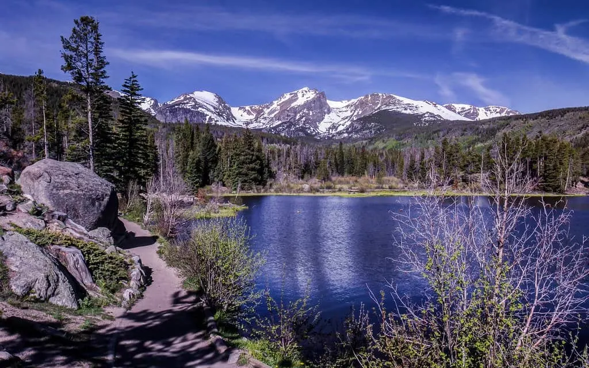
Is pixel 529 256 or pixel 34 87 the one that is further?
pixel 34 87

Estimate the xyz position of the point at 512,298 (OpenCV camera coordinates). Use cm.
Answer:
(364, 191, 613)

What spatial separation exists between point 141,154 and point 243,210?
14764 millimetres

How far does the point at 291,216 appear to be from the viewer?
43.6 meters

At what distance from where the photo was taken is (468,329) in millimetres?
6727

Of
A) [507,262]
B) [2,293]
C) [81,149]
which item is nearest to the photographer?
[507,262]

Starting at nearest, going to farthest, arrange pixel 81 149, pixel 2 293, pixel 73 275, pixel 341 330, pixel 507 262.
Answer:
pixel 507 262 < pixel 2 293 < pixel 73 275 < pixel 341 330 < pixel 81 149

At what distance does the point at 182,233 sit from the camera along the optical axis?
75.7ft

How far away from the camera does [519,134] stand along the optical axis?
7.74 m

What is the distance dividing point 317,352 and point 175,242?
30.8 feet

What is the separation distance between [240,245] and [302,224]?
83.9 ft

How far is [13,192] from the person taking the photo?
1443 cm

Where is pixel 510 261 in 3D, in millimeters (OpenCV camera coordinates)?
(5931, 2140, 10055)

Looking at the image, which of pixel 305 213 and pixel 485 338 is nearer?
pixel 485 338

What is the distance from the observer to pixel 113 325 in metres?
9.01

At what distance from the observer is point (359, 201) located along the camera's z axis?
6519 cm

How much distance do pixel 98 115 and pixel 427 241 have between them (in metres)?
36.1

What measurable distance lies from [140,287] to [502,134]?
38.1ft

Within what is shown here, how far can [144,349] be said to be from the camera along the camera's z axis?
8.16 metres

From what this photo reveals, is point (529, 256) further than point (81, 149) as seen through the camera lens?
No

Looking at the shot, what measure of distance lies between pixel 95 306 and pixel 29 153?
64.5m

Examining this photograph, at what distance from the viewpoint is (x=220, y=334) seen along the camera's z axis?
9.30 m

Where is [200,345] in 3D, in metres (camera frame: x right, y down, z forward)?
(-2.22, 3.83, 8.66)
